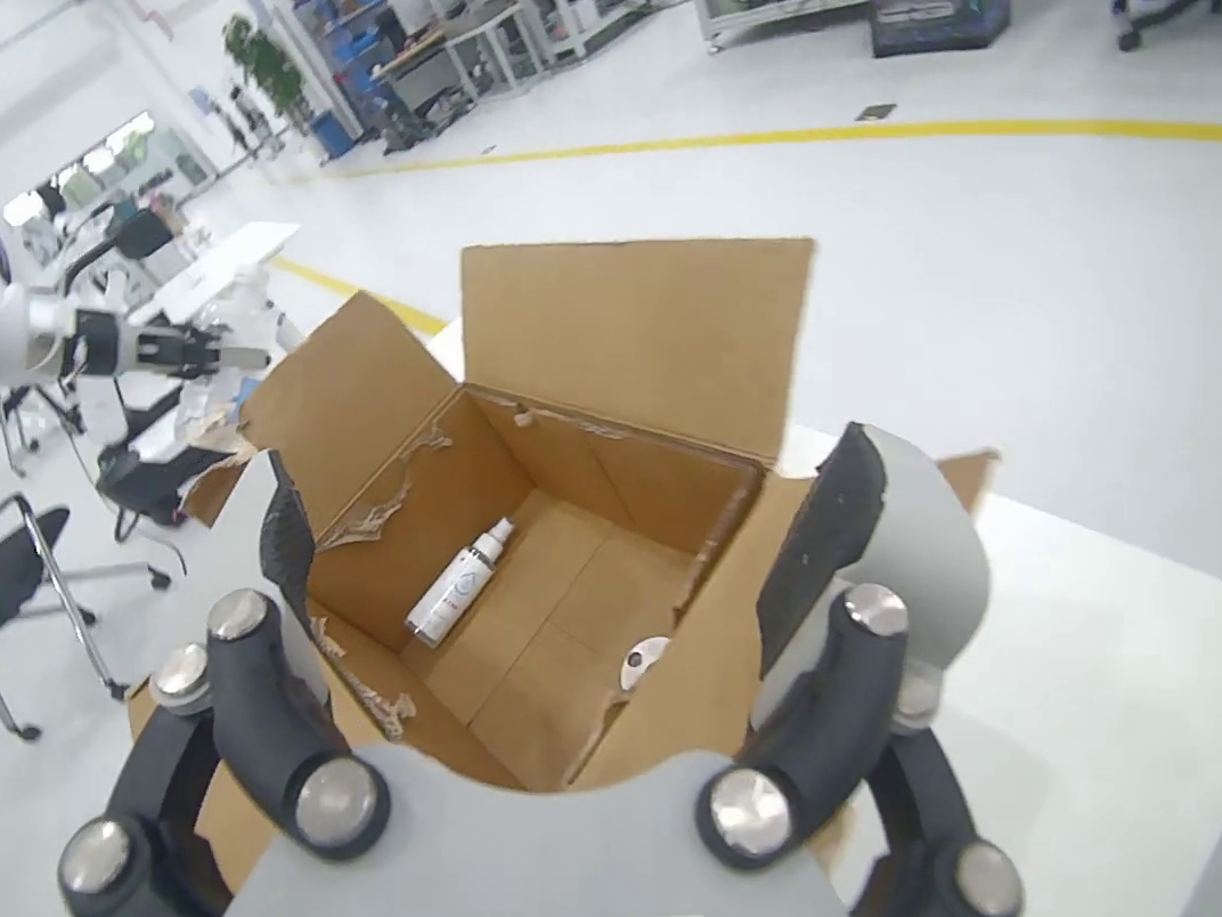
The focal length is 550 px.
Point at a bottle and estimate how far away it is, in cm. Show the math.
Pixel: (457, 585)
Edges: (416, 638), (509, 520)
Span in pixels = √((509 - 416)² + (638 - 520)²) = 150 px
Actual span ≈ 13.6 cm
Depth = focal length · actual span / span in pixels = 550 · 13.6 / 150 = 49.9 cm
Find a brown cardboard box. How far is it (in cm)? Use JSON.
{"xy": [614, 414], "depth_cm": 37.8}
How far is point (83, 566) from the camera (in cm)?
228.9
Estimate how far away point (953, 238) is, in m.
1.39
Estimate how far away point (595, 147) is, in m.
2.95
